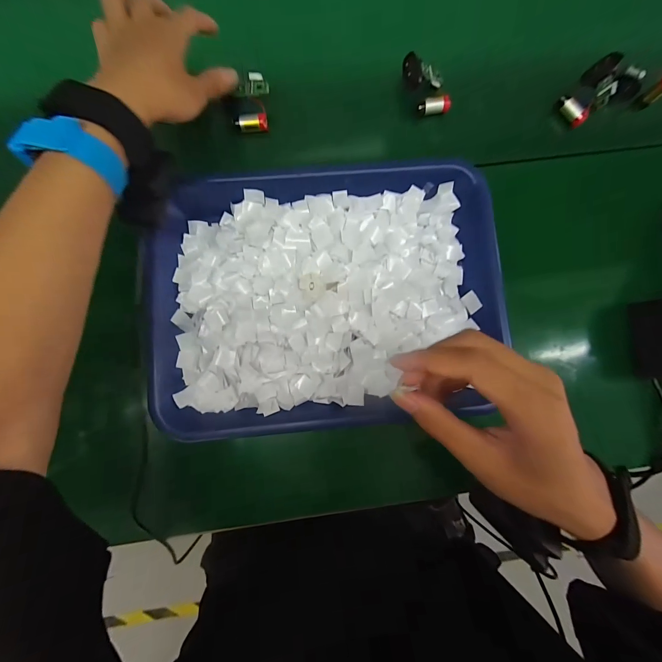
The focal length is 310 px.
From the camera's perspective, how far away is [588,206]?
434 millimetres

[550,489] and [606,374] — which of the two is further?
[606,374]

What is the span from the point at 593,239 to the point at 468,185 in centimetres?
26.4

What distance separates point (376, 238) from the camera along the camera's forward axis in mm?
318

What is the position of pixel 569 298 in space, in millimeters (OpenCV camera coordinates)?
(373, -51, 477)

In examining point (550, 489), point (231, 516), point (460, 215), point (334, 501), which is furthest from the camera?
point (334, 501)

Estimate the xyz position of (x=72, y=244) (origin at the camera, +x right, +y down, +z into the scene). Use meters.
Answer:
(-0.171, -0.057, 0.203)

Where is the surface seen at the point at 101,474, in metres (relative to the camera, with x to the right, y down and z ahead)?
(-0.289, 0.180, 0.384)

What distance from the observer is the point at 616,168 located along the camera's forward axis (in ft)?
1.298

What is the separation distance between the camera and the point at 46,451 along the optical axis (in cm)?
18.3

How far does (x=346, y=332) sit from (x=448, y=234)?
15.0cm

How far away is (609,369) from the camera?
1.168 ft

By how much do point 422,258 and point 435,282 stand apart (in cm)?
2.8

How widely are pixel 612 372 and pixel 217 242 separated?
46.4 cm

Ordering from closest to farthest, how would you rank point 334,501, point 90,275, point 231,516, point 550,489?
1. point 550,489
2. point 90,275
3. point 231,516
4. point 334,501

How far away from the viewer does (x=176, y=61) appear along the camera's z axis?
0.812ft

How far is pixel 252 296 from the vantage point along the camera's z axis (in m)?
0.305

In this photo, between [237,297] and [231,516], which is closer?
[237,297]

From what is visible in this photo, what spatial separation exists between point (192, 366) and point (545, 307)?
550 millimetres

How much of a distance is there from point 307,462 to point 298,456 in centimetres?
1.9

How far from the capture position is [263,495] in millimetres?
505

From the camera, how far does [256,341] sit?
29.9 centimetres

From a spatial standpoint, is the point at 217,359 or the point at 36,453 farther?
the point at 217,359
